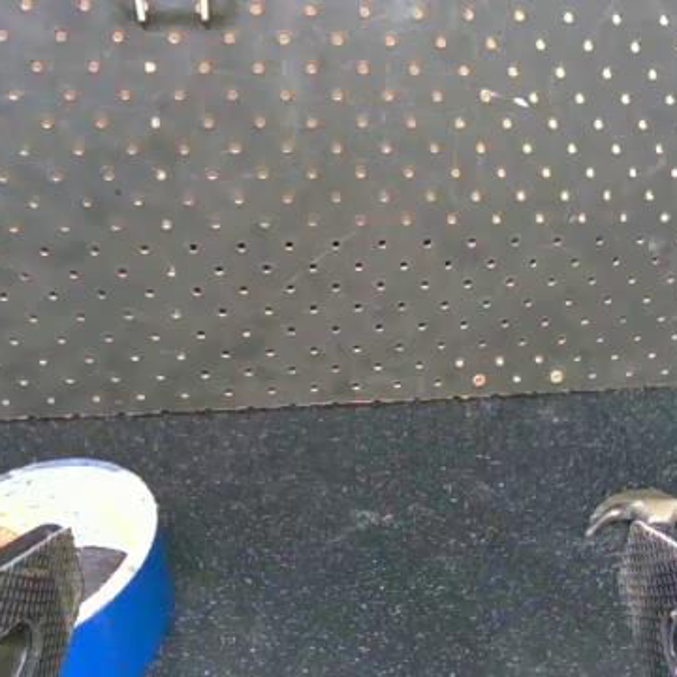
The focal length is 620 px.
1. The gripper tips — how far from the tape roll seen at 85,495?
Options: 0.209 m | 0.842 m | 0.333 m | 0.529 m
0.209 m
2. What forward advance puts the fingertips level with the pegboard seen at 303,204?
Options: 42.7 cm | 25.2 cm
25.2 cm
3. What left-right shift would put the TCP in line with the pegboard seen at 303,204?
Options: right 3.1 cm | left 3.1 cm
left 3.1 cm
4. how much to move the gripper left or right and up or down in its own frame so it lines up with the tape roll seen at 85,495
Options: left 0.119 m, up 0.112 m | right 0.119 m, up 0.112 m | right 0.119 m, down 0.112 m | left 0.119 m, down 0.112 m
left 0.119 m, down 0.112 m
